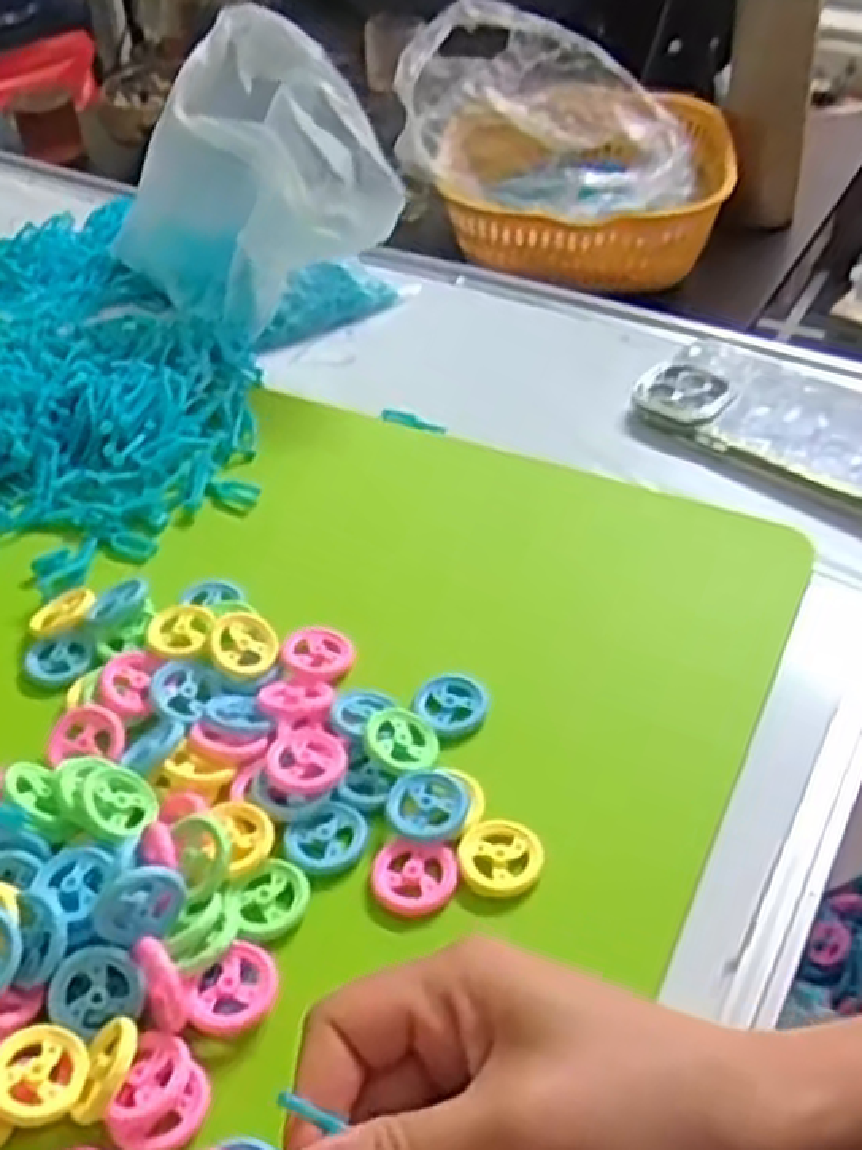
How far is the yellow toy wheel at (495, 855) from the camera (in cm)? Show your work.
Opposite edges: (457, 860), (545, 860)
True size: about 3.1 cm
Size in pixels = 545 - 457 = 88 px
Focal length: about 1200 px
Distance from the camera = focal length * true size / size in pixels = 1200 * 3.1 / 88 = 42.3 cm
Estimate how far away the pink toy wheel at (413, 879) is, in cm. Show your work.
Opposite edges: (368, 879), (459, 879)
True size: about 3.2 cm
Size in pixels = 459 - 368 = 91 px
Distance from the camera = focal length * true size / size in pixels = 1200 * 3.2 / 91 = 42.2 cm
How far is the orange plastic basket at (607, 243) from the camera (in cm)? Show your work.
Opposite edges: (464, 259), (735, 149)
True size: about 23.3 cm
Size in pixels = sqrt((735 - 464)^2 + (259 - 149)^2) = 292 px
Distance from the camera = focal length * true size / size in pixels = 1200 * 23.3 / 292 = 95.8 cm
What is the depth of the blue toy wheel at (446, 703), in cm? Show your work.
Opposite edges: (426, 682), (477, 731)
True size: about 2.9 cm
Size in pixels = sqrt((477 - 426)^2 + (731 - 682)^2) = 71 px
Distance from the camera = focal length * true size / size in pixels = 1200 * 2.9 / 71 = 49.0 cm
